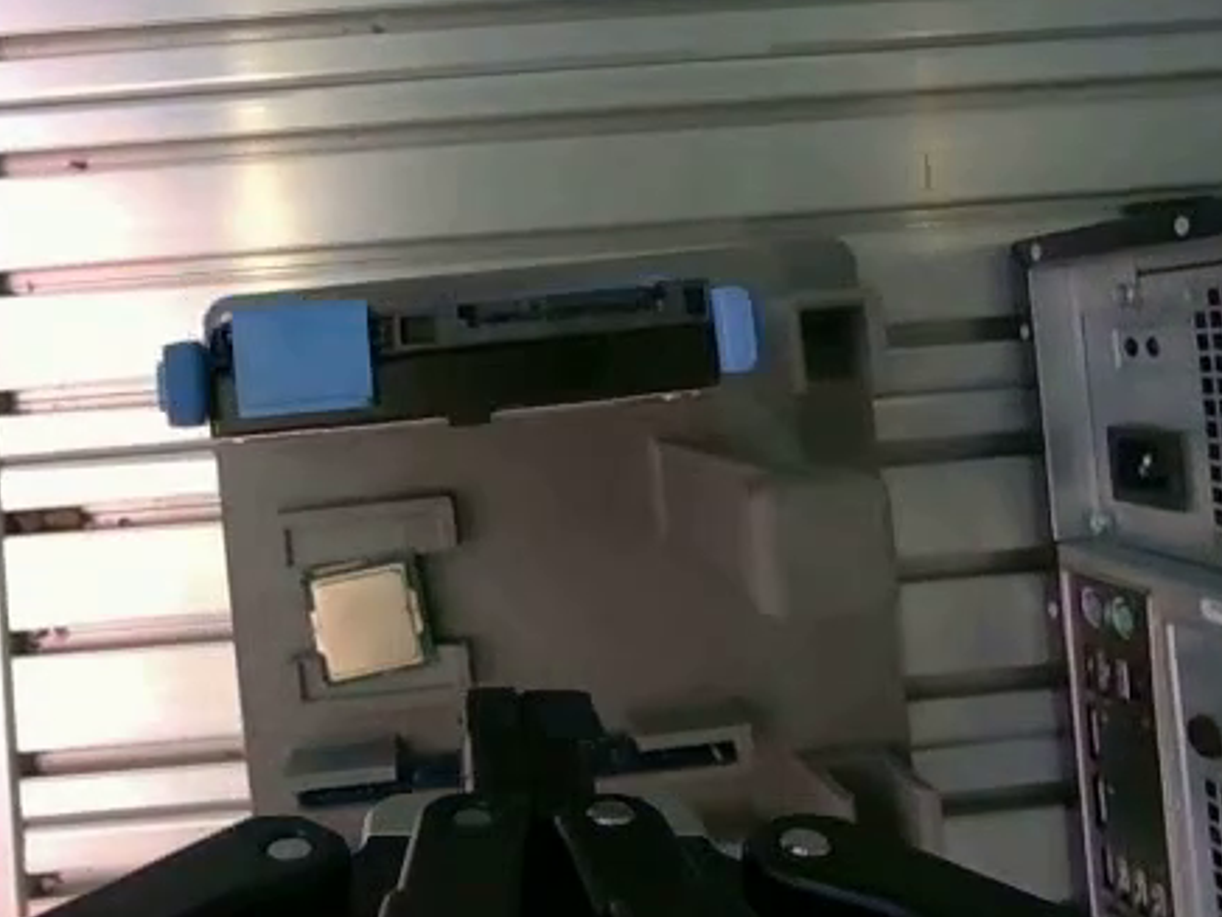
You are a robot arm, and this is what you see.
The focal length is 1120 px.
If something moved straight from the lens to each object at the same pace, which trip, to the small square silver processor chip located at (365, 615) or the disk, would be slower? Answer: the small square silver processor chip
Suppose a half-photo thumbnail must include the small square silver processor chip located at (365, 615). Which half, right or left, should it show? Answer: left
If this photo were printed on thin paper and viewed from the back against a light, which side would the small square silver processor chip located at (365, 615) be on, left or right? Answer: right
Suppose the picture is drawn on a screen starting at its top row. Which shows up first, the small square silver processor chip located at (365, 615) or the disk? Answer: the disk
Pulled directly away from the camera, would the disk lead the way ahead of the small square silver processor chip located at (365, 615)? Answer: no
